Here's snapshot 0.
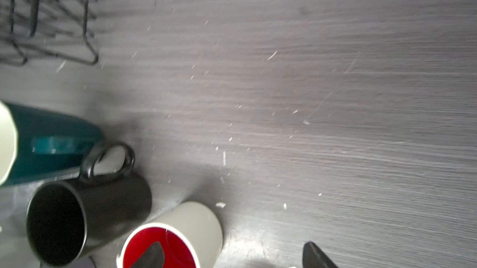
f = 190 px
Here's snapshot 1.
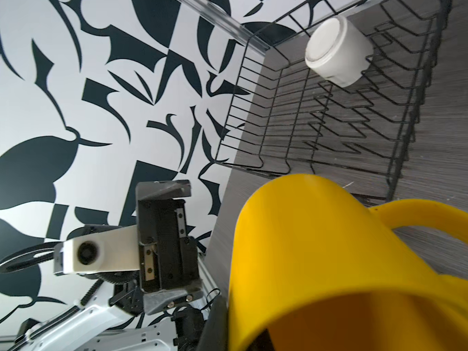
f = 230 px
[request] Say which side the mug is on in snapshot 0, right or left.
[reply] left
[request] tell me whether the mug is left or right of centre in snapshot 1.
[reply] right
